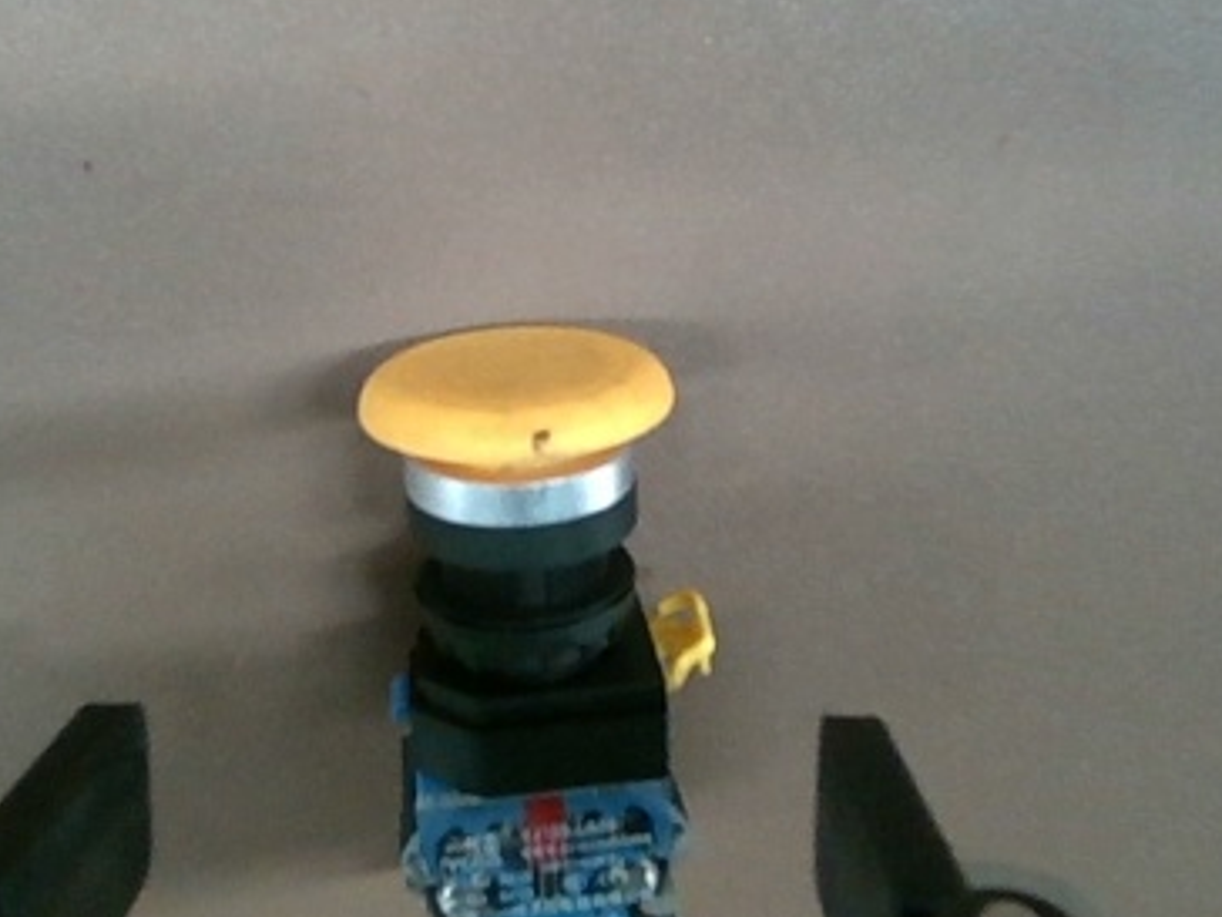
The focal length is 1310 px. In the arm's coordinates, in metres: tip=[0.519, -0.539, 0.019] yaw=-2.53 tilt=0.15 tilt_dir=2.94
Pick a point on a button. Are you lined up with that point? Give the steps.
Button: at (522, 599)
Where the gripper would land: (482, 802)
Offset right in the image ≈ 0.005 m
Offset up in the image ≈ 0.027 m
Image right, in the arm's axes = (cos(yaw), sin(yaw)) = (cos(-2.53), sin(-2.53)) = (-0.819, -0.574)
Image up, in the arm's axes = (-sin(yaw), cos(yaw)) = (0.574, -0.819)
Move = offset right × image right + offset up × image up = 0.005 × (-0.819, -0.574) + 0.027 × (0.574, -0.819) = (0.011, -0.025) m
Goal = tip + move = (0.519, -0.539) + (0.011, -0.025) = (0.530, -0.564) m
Length of the move = √(0.011² + (-0.025)²) = 0.027 m
Lined up (within 0.02 m)? 0.027 ≥ 0.02, so no
